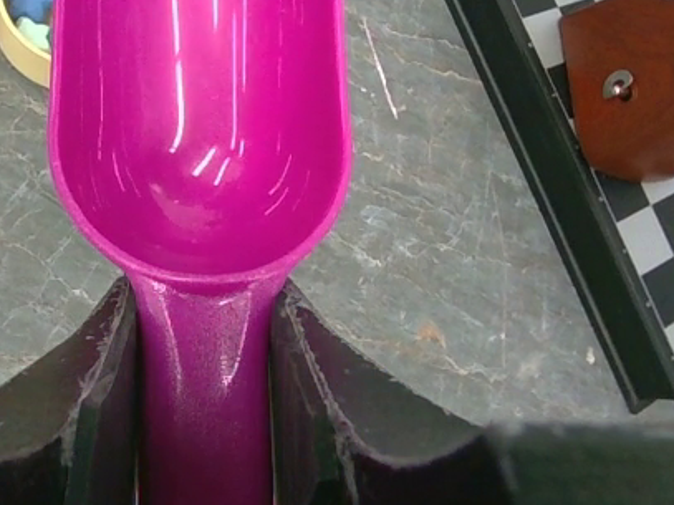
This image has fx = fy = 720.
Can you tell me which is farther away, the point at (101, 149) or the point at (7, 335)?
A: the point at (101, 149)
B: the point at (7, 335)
B

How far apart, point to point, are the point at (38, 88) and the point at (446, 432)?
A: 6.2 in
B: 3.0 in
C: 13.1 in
C

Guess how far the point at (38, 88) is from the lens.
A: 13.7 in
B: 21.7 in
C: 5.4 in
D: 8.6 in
A

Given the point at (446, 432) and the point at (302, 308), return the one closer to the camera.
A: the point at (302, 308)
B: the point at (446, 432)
B

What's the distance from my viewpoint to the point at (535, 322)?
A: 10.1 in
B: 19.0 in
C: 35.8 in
B

